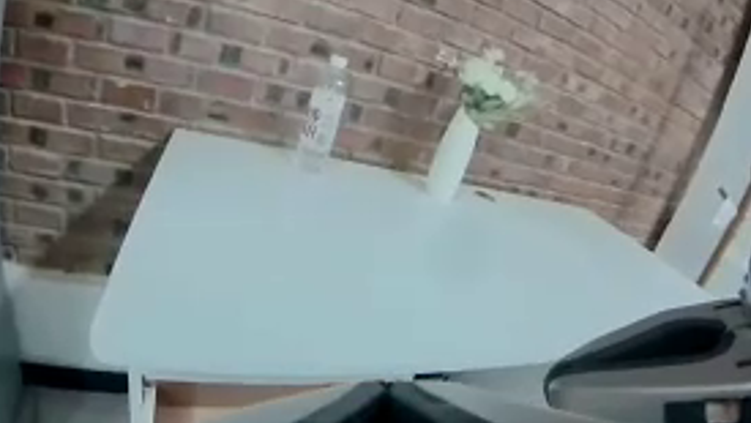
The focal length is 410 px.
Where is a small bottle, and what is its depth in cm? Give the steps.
Pixel: (329, 99)
Opposite edges: (308, 167), (340, 57)
Apparent size = sqrt((340 - 308)^2 + (167 - 57)^2) = 115 px
Real size: about 21.6 cm
Distance = focal length * real size / apparent size = 410 * 21.6 / 115 = 77.0 cm
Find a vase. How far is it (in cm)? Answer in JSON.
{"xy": [457, 143], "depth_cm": 85.0}
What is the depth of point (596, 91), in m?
1.13
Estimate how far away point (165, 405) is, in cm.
45.0
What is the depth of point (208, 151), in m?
0.73
